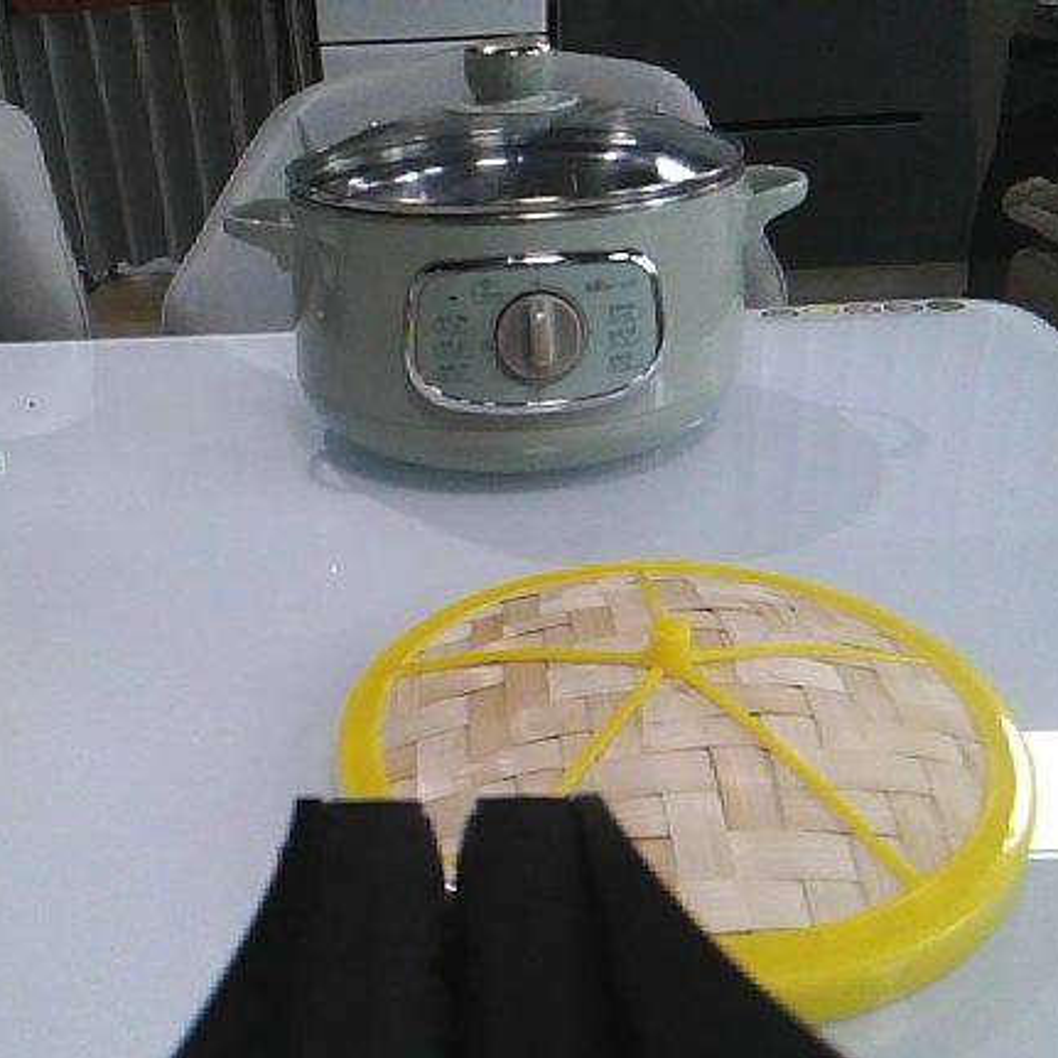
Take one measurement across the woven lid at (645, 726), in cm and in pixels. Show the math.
Actual span ≈ 21.5 cm
Endpoints: (418, 628), (1013, 885)
Span in pixels = sqrt((1013 - 418)^2 + (885 - 628)^2) = 648 px
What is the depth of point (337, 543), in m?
0.570
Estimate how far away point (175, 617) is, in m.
0.514
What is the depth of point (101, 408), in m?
0.750
